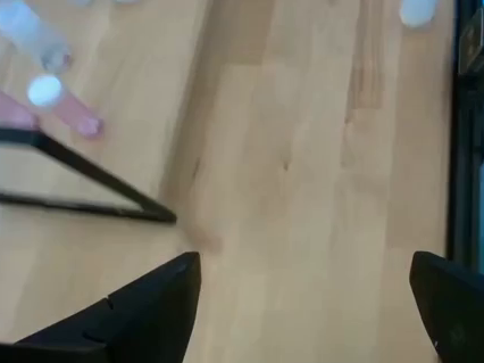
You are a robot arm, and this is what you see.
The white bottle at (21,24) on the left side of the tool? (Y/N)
Y
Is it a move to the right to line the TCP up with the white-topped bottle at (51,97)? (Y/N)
N
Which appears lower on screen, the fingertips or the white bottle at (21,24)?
the fingertips
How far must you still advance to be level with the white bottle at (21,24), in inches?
10 in
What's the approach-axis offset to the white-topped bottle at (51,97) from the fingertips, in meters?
0.20 m
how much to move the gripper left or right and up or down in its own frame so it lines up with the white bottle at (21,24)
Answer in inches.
9 in left, 4 in up
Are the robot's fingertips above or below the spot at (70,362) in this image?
above
